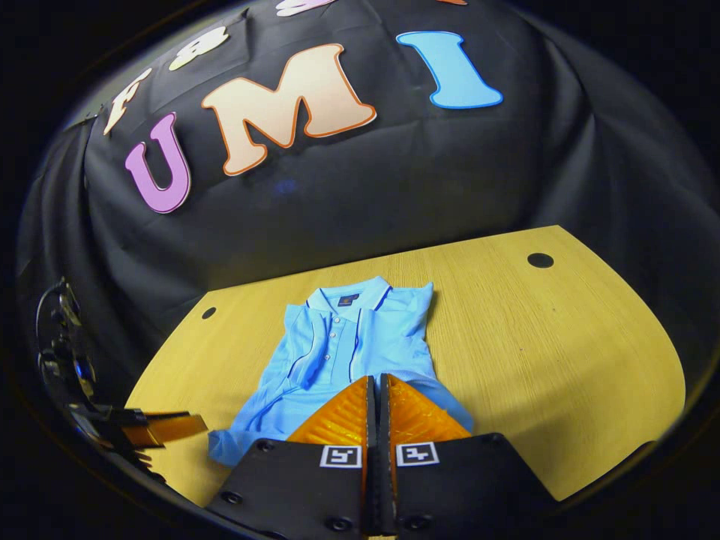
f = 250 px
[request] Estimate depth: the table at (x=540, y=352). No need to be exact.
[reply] 8 inches
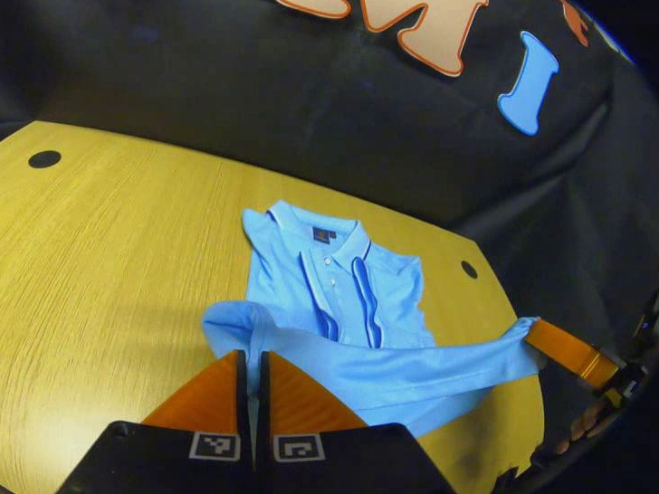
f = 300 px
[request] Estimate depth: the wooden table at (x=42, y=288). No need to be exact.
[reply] 6 inches
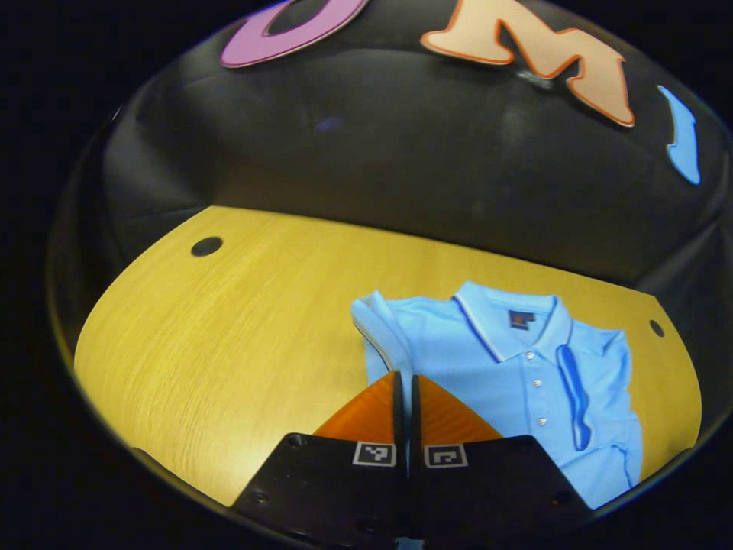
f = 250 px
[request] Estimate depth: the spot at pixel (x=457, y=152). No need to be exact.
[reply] 10 inches
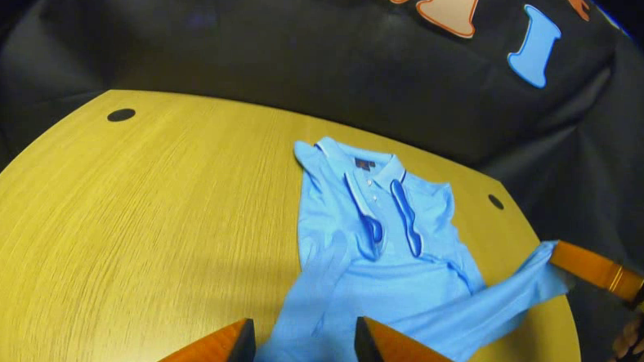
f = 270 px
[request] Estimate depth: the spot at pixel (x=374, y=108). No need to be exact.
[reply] 20 inches
